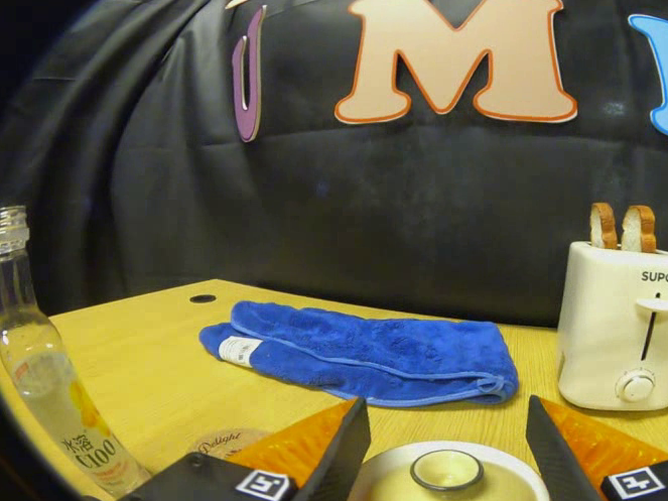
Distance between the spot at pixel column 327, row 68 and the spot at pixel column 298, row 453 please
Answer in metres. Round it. 0.62
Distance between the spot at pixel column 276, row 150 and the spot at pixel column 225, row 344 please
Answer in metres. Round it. 0.41
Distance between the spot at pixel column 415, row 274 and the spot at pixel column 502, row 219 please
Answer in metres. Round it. 0.18
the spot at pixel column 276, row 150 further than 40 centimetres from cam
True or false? true
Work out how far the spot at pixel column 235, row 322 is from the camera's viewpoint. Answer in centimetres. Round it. 43
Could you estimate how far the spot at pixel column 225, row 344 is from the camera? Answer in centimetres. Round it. 38
